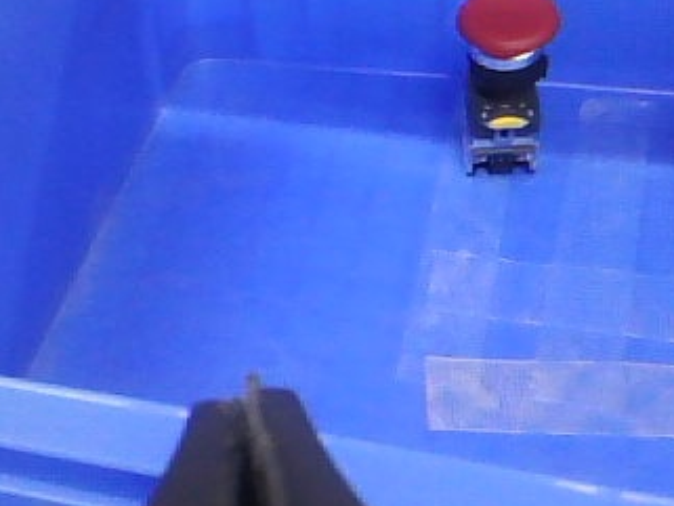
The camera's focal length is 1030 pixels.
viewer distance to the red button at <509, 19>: 41 cm
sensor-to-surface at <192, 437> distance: 10 cm
